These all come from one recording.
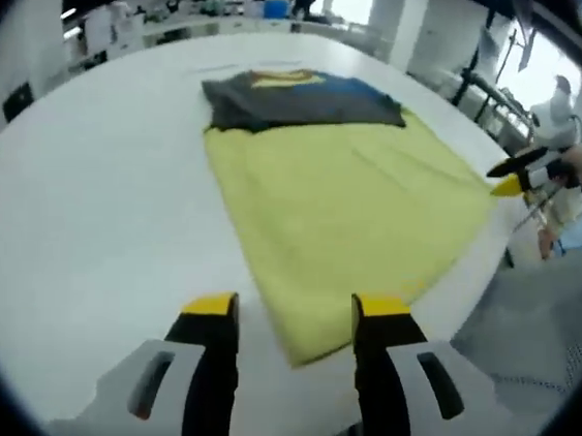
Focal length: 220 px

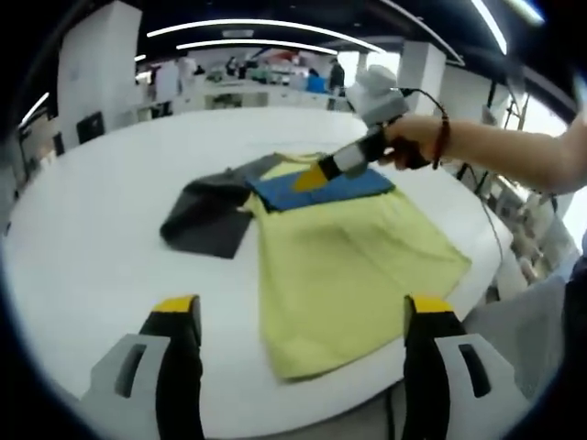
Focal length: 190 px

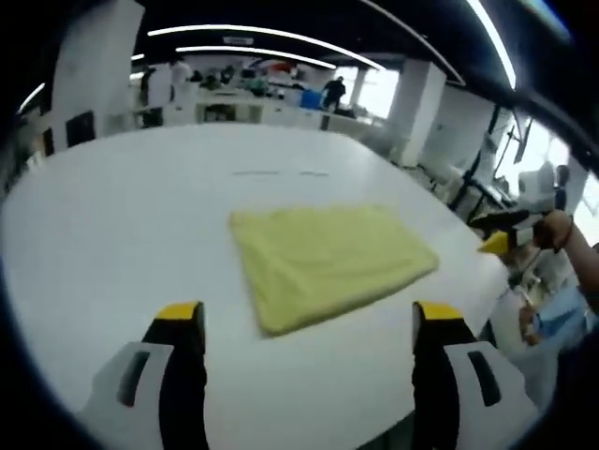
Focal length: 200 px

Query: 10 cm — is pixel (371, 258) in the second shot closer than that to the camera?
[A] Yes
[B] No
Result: [B]
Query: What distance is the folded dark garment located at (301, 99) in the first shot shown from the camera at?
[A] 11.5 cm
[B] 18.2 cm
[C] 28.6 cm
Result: [C]
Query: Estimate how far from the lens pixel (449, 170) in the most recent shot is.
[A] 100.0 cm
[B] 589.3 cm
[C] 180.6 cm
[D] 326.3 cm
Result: [C]
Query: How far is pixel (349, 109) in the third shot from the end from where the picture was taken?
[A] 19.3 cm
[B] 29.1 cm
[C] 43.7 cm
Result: [B]
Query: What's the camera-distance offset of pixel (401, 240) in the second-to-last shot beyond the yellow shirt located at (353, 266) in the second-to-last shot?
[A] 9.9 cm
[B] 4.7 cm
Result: [B]
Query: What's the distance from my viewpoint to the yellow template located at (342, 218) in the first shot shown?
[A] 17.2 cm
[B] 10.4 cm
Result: [A]
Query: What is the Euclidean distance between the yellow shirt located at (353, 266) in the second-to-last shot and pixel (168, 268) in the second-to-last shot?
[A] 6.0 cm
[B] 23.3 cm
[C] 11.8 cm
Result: [B]
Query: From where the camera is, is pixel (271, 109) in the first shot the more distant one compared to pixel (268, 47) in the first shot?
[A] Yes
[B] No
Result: [B]
